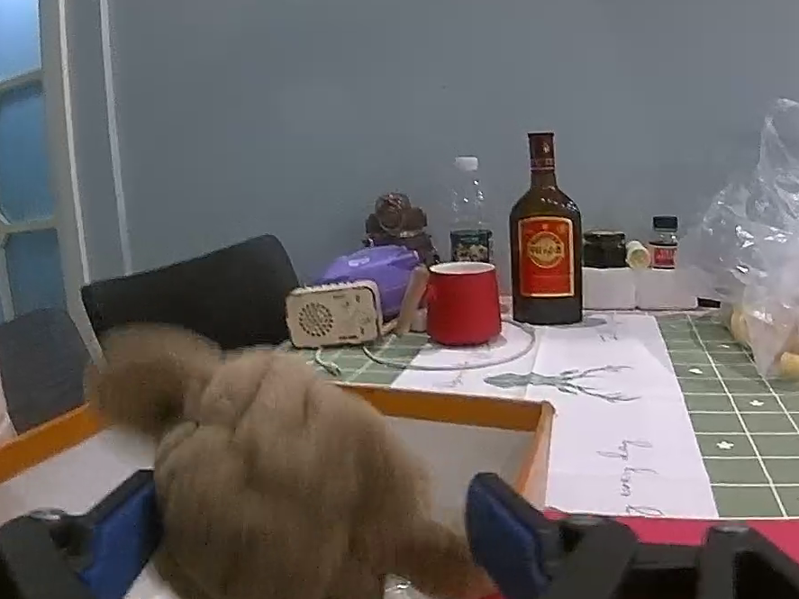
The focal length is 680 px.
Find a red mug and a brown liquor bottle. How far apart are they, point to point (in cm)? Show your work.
Red mug: pixel (460, 295), depth ≈ 75.8 cm
Brown liquor bottle: pixel (545, 226), depth ≈ 81.2 cm
Offset in the image plane ≈ 15.3 cm
Depth offset = 81.2 - 75.8 = 5.4 cm
Straight-line distance = √(offset in the image plane² + depth offset²) = √(15.3² + 5.4²) = 16.2 cm
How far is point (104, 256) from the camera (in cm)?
127.7
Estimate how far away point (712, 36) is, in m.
0.82
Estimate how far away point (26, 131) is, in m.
1.44
